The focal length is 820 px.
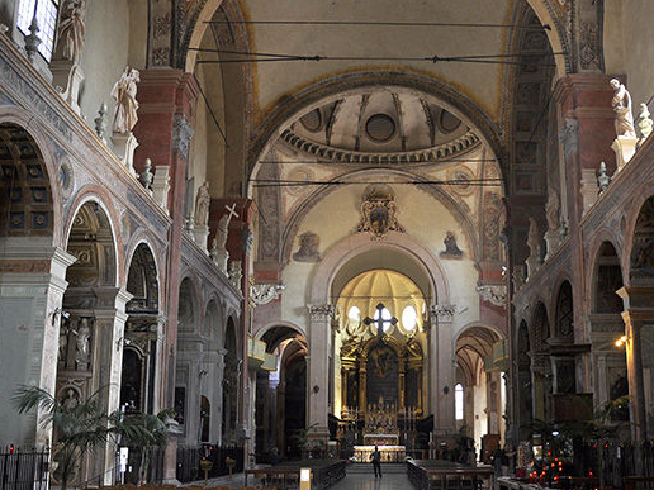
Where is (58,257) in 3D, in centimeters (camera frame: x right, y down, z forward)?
(-427, 20, 1340)

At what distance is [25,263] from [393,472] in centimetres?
2222

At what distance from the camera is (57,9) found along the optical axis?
15.4 metres

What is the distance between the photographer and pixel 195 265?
22487mm

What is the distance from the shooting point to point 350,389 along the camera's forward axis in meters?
43.8

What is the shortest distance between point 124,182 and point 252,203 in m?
12.0

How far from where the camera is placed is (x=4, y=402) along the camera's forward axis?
41.8ft

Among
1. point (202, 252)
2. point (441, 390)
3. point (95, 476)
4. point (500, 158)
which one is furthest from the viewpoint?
point (441, 390)

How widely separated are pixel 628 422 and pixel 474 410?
34.5 meters

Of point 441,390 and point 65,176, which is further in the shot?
point 441,390

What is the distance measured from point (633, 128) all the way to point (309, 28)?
12628 millimetres

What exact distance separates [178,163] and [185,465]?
24.5ft

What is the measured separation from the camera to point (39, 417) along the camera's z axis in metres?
12.8

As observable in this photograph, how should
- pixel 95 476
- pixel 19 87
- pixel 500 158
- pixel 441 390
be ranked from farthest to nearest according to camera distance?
1. pixel 441 390
2. pixel 500 158
3. pixel 95 476
4. pixel 19 87

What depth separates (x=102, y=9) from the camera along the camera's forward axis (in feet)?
57.6

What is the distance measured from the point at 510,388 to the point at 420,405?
658 inches

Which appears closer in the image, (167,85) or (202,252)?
(167,85)

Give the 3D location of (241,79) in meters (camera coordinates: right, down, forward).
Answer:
(-2.75, -5.37, 26.82)

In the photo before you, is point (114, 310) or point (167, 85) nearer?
point (114, 310)

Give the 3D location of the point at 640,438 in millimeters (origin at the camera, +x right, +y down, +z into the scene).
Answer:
(5651, 3498, 14464)

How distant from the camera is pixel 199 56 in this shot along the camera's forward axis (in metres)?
24.4

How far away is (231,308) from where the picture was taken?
90.2 ft

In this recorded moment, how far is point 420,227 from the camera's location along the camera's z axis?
123 ft
